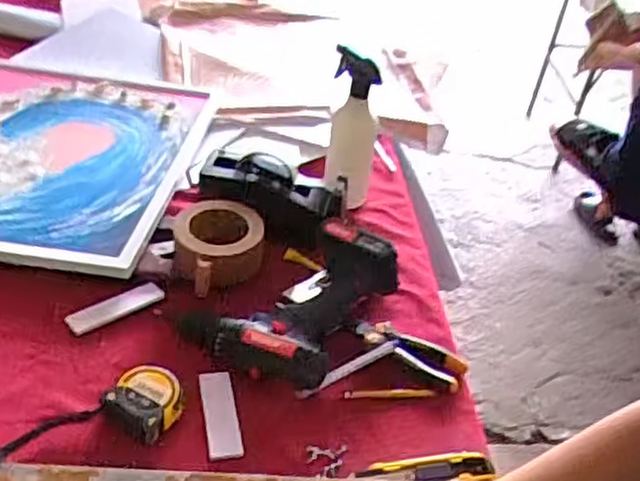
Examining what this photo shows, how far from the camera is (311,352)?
762 millimetres

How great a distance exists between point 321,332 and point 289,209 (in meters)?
0.19

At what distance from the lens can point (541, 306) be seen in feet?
7.10

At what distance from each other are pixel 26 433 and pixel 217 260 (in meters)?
0.27

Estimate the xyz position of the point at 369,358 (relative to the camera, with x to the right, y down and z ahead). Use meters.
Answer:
(0.057, 0.136, 0.796)

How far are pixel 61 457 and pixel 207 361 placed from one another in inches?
6.97

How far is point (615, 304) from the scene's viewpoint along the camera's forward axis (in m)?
2.23

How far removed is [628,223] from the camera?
2.56m

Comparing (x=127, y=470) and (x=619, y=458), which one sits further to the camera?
(x=127, y=470)

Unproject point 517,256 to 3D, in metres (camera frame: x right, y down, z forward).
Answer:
(0.677, 0.055, 2.360)

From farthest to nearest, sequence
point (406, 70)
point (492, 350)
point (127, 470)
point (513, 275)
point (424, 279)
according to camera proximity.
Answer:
point (513, 275), point (492, 350), point (406, 70), point (424, 279), point (127, 470)

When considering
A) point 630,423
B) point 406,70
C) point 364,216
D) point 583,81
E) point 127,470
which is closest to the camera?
point 630,423

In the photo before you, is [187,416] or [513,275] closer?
[187,416]

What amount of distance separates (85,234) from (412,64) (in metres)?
0.93

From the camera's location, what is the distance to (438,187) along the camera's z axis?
267.3 cm

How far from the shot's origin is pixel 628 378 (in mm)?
1923

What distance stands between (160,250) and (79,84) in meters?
0.46

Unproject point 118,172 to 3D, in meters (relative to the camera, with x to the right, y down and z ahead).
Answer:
(-0.292, -0.098, 1.023)

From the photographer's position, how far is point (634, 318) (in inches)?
85.56

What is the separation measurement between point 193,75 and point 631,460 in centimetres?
112.9

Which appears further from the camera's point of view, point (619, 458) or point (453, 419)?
point (453, 419)

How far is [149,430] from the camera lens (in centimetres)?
68.4

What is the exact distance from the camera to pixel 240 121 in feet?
3.91
